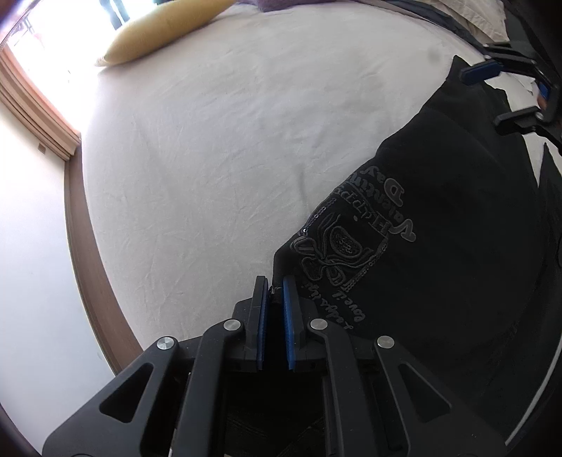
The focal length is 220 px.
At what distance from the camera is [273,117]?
8.69 inches

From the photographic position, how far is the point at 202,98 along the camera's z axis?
25.2 centimetres

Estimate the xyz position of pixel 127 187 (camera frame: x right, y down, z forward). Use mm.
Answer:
(-178, -48, 216)

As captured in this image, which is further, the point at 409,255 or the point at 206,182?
the point at 206,182

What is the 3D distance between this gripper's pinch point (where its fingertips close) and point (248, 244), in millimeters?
53

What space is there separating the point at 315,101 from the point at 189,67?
268 mm

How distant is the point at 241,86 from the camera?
25.2cm

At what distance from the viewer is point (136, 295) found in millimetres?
173

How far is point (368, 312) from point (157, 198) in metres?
0.219

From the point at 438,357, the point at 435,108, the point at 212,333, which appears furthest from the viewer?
the point at 435,108

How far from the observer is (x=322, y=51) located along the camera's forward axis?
11.00 inches

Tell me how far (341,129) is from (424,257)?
14.9 cm

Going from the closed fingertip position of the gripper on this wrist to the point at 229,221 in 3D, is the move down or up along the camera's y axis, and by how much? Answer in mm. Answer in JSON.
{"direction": "up", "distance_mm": 40}

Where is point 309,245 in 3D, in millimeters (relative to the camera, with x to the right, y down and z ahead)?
(23, 12, 147)

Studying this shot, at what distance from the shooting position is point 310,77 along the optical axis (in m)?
0.248

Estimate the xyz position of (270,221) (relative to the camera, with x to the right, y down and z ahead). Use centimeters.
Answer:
(-0.4, -0.5, 17.9)

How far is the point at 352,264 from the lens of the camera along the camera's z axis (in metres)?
0.148

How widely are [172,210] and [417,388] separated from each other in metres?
0.221

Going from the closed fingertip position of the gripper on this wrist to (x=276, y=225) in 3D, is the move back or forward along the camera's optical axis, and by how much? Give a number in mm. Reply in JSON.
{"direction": "forward", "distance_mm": 46}

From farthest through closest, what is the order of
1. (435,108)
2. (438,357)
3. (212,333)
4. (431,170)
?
1. (435,108)
2. (431,170)
3. (438,357)
4. (212,333)

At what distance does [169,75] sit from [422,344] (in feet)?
1.738

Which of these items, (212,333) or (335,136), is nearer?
(212,333)

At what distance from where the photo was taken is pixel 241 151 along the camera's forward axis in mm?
208

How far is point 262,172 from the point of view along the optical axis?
196 millimetres

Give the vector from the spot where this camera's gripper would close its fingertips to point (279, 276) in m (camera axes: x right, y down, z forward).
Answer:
(0.003, -0.004, 0.005)

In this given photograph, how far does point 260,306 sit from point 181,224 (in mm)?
129
